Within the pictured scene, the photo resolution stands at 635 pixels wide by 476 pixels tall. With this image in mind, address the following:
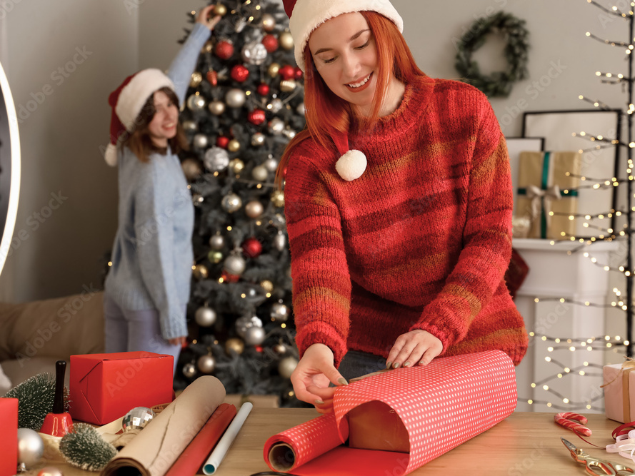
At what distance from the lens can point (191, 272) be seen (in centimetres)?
269

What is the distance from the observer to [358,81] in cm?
102

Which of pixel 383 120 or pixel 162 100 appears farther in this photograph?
pixel 162 100

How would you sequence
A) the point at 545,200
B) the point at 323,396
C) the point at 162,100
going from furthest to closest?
the point at 545,200, the point at 162,100, the point at 323,396

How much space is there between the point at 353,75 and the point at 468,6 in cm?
280

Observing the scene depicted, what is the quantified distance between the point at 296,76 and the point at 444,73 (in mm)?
1109

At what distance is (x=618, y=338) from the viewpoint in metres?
3.06

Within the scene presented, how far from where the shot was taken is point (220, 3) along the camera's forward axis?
115 inches

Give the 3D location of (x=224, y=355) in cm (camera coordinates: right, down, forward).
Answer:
(-46, 58, 286)

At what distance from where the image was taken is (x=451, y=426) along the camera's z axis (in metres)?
0.69

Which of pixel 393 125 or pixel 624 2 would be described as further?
pixel 624 2

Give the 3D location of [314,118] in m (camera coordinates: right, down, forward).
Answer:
(-0.01, -0.23, 1.11)

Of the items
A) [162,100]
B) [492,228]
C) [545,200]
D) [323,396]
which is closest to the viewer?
[323,396]

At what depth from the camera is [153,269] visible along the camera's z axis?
2.43 metres

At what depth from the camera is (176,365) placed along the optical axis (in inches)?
117

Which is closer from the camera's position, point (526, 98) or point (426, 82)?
point (426, 82)

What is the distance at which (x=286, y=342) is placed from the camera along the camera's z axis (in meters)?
2.93

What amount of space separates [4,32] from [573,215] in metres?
3.12

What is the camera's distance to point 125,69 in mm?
3936

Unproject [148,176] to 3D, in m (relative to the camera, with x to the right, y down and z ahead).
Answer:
(-0.72, -0.26, 2.45)

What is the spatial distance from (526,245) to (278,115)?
4.77ft

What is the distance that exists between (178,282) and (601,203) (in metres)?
2.28

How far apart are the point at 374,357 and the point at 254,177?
1.86m
